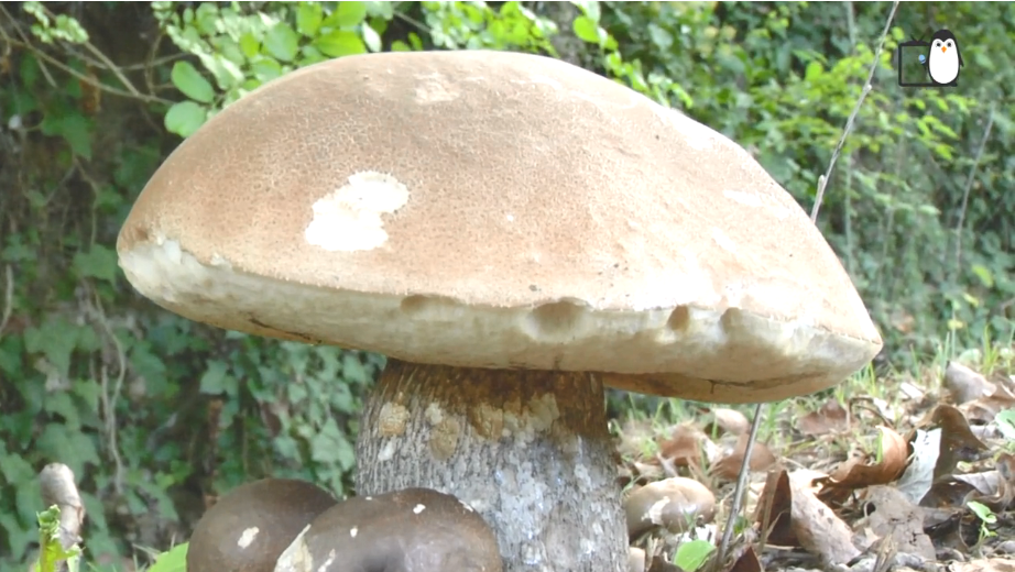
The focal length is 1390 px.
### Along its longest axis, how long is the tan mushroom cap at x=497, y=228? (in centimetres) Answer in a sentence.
The estimate for the length of the tan mushroom cap at x=497, y=228 is 15.6 centimeters.

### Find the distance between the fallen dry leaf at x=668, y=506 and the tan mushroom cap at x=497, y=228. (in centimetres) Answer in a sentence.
The tan mushroom cap at x=497, y=228 lies at a distance from the fallen dry leaf at x=668, y=506 of about 16.7 centimeters.

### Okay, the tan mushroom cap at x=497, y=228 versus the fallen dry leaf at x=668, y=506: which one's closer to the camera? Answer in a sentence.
Of the tan mushroom cap at x=497, y=228 and the fallen dry leaf at x=668, y=506, the shallower in depth is the tan mushroom cap.

